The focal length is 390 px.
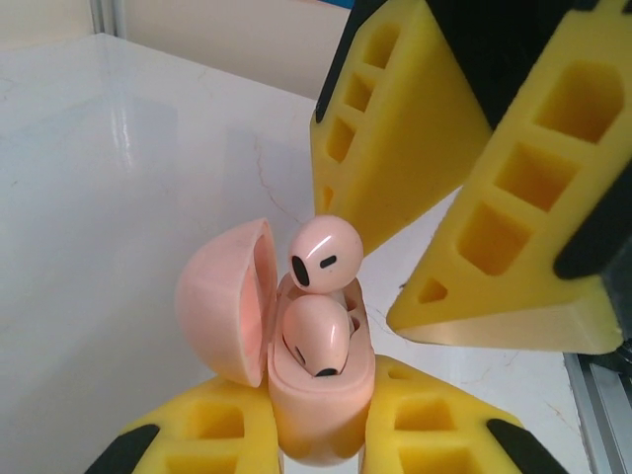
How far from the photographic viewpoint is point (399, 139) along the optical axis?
0.309ft

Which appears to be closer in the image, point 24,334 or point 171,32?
point 24,334

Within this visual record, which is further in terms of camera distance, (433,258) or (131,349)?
(131,349)

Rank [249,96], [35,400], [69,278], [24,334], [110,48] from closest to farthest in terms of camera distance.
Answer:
[35,400], [24,334], [69,278], [249,96], [110,48]

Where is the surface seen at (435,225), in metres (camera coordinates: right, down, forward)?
(0.123, -0.011, 0.400)

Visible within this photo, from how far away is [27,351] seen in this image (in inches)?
8.38

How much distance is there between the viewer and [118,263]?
0.275 metres

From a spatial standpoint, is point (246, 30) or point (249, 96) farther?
point (246, 30)

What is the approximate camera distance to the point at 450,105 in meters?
0.097

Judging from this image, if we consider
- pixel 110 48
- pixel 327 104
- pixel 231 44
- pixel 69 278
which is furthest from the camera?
pixel 231 44

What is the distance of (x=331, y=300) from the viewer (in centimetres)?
7.5

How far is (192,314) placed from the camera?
69 millimetres

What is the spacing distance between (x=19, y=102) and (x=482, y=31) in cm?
49.9

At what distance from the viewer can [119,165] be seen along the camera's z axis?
1.203 ft

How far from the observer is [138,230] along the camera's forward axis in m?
0.305

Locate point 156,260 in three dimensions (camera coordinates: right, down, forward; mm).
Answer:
(-118, 18, 285)

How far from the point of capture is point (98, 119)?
42.4 centimetres

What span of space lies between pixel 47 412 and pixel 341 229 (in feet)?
0.658

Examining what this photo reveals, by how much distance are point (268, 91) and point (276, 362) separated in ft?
1.925

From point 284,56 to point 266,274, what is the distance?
0.635 metres

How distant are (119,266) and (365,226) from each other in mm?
229

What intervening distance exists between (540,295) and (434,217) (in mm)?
371

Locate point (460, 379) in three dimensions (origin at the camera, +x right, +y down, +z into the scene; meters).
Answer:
(0.096, 0.095, 0.257)
